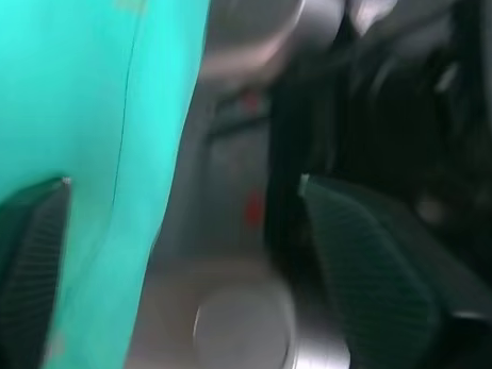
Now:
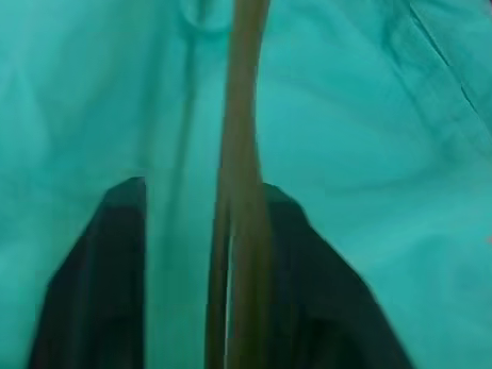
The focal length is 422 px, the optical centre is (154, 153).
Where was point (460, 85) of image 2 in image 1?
out of view
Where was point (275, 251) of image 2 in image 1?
on the gripper
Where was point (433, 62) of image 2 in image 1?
out of view
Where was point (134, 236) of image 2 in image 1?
on the gripper
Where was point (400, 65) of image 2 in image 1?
out of view
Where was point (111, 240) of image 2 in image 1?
on the gripper
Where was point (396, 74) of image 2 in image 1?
out of view
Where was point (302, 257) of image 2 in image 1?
on the gripper
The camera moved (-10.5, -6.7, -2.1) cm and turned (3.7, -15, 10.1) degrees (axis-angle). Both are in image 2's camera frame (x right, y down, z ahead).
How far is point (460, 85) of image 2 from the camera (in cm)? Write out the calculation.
In image 1: out of view, so can't triangulate
Depth by eye ≈ 17.0 cm
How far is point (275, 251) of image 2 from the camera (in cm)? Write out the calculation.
In image 1: it moves with the camera, so can't triangulate
Depth by eye ≈ 7.2 cm
